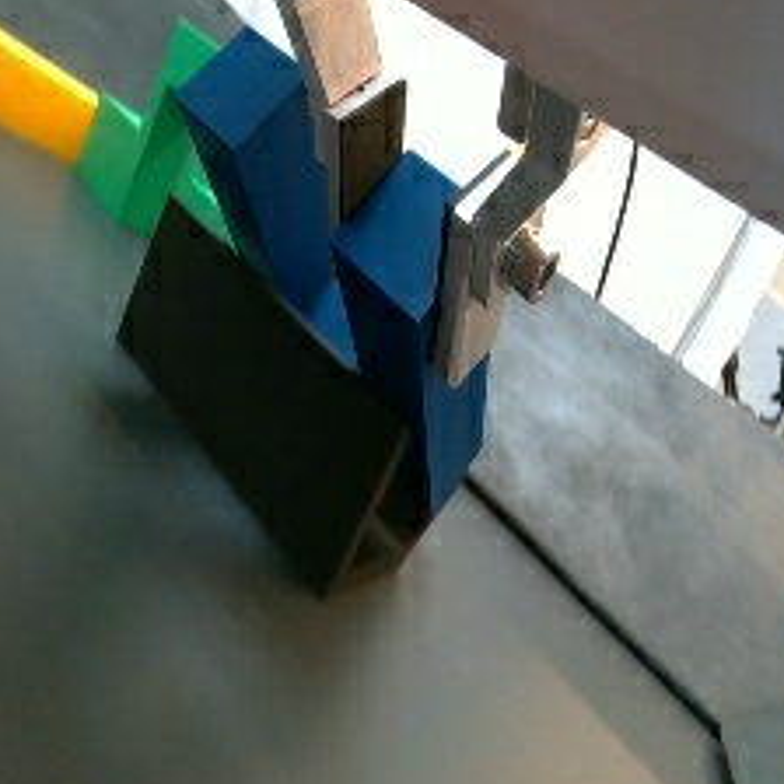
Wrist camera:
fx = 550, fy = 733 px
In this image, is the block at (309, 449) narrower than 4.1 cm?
Nope.

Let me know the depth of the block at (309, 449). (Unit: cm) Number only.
17.3

